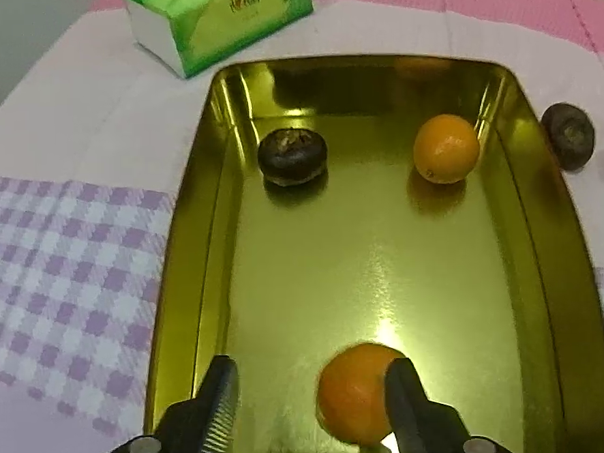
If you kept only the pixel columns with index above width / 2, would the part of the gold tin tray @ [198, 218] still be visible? No
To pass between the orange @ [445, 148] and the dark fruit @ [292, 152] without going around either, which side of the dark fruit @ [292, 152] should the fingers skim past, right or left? Right
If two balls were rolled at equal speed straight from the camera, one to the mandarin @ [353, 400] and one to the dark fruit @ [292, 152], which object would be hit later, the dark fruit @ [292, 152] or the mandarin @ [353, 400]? The dark fruit
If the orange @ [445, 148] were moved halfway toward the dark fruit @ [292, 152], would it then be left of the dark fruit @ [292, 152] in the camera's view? No
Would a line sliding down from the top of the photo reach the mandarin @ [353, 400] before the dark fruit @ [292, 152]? No
